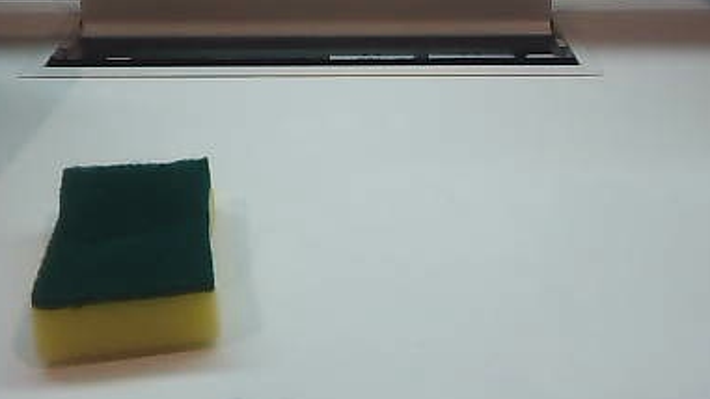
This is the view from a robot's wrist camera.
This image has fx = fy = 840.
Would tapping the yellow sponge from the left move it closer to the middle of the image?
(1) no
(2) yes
2

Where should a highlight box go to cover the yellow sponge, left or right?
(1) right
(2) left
2

